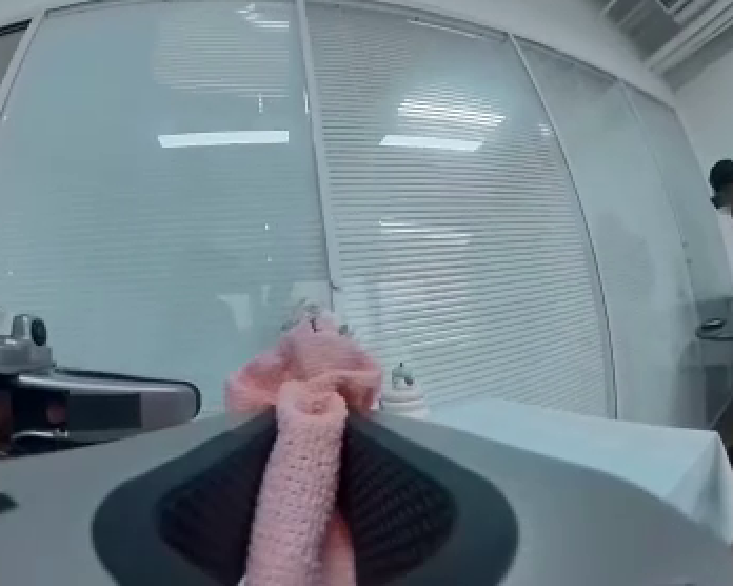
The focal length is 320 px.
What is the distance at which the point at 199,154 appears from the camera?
2.495 ft

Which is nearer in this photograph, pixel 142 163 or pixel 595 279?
pixel 142 163

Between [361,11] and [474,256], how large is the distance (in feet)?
3.621

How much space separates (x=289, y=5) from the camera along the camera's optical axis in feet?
3.035

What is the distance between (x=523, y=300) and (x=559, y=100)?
109.2cm

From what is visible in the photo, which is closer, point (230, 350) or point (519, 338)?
point (230, 350)

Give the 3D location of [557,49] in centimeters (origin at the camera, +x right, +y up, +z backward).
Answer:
(114.6, 131.2, -139.7)

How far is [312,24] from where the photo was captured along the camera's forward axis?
946 mm

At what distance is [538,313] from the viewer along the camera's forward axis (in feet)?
3.492

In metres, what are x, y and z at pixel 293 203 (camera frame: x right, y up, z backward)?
(-0.199, 0.249, -0.841)

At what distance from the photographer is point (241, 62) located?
0.832 meters

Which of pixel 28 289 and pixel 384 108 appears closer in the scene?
pixel 28 289

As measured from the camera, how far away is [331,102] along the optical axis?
919 millimetres

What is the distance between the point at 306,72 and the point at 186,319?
0.877 meters

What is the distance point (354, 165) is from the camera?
91.1 centimetres

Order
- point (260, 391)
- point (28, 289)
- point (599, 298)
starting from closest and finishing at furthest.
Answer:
1. point (260, 391)
2. point (28, 289)
3. point (599, 298)

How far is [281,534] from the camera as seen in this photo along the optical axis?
3.40 inches

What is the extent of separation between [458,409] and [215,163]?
3.160 feet

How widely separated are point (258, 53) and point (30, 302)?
105.9cm

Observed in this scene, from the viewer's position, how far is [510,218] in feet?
3.542

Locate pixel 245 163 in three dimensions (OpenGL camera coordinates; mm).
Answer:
(-339, 367, -805)

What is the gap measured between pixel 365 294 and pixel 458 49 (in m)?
1.182

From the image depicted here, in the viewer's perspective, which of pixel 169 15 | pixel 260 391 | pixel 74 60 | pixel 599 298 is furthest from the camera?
pixel 599 298
